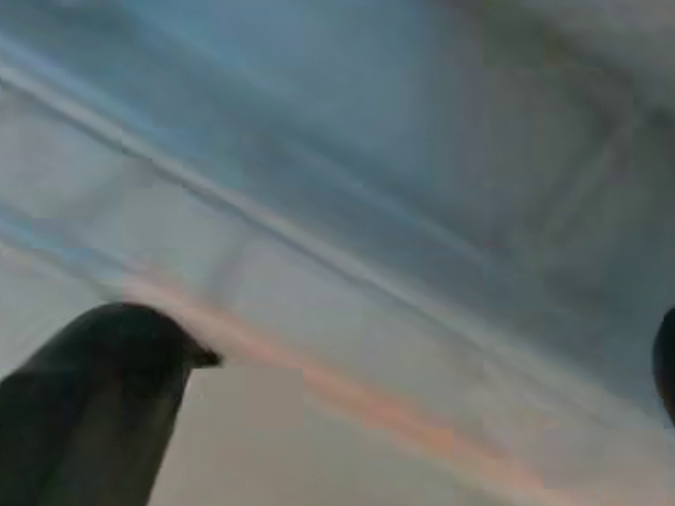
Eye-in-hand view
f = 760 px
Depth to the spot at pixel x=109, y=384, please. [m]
0.078 m
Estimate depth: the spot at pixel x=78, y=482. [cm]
6.8 cm
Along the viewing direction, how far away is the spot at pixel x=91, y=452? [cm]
7.1 cm
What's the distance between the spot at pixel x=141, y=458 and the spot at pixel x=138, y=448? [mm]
2 mm
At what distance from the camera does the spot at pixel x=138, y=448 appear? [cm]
8.4 cm
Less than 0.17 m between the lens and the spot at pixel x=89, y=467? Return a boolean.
true
